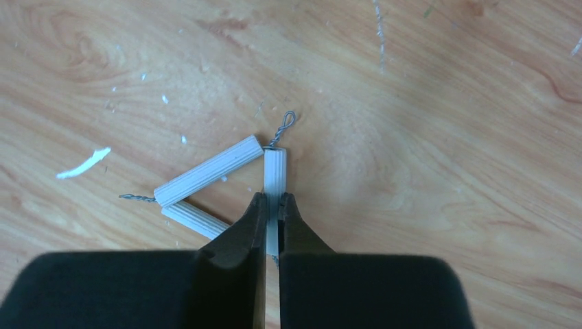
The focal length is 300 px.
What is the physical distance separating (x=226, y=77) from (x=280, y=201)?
6.4 centimetres

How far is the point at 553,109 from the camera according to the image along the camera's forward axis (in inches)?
5.50

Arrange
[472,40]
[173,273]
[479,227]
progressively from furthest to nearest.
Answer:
1. [479,227]
2. [472,40]
3. [173,273]

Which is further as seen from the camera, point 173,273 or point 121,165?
point 121,165

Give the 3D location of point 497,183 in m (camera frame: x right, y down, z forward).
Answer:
(0.107, 0.010, 0.149)

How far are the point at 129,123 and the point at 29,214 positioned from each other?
3.11 inches

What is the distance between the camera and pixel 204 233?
0.500ft

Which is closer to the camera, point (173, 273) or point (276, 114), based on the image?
point (173, 273)

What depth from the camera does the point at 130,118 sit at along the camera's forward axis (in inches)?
5.70

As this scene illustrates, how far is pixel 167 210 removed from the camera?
152 mm

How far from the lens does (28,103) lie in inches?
5.67

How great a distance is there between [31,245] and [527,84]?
0.270 m

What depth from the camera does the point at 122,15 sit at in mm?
133

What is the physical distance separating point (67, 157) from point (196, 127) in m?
0.070

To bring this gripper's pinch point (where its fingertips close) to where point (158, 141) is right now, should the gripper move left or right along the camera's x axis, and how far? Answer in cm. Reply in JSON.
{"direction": "left", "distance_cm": 5.9}

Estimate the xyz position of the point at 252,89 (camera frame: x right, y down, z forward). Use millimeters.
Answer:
(-17, -35, 140)

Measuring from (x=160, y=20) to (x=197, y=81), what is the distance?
0.031 metres

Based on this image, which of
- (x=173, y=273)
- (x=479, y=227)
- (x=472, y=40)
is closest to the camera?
(x=173, y=273)

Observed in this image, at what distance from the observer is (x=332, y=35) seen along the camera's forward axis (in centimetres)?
13.4

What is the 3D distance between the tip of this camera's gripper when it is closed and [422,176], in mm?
75

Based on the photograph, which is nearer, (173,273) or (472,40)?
(173,273)

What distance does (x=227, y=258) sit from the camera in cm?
7.0

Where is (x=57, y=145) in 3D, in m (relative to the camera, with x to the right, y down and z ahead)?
(-0.117, -0.009, 0.149)

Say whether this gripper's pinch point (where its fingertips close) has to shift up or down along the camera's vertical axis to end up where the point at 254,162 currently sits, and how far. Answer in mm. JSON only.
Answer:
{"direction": "up", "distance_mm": 20}

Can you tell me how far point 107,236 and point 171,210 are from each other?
44mm

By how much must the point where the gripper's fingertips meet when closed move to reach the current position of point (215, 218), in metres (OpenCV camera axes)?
(-0.032, 0.010, 0.005)

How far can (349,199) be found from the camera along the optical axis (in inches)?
6.02
